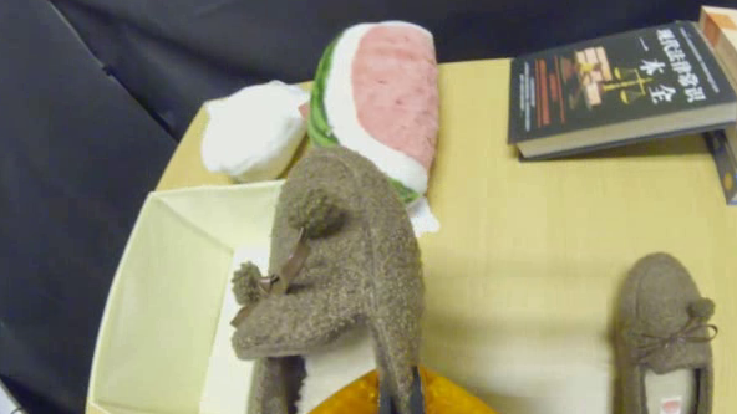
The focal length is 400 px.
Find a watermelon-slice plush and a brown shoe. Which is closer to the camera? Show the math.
Watermelon-slice plush: pixel (376, 83), depth ≈ 42.9 cm
Brown shoe: pixel (664, 332), depth ≈ 26.3 cm
Depths: 26.3 < 42.9
Answer: brown shoe
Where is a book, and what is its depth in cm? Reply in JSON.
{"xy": [631, 86], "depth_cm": 39.2}
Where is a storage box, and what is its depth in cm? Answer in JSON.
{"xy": [172, 382], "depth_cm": 35.1}
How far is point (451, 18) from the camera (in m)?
0.66
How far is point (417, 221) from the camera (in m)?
0.46
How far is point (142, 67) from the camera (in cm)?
78.4
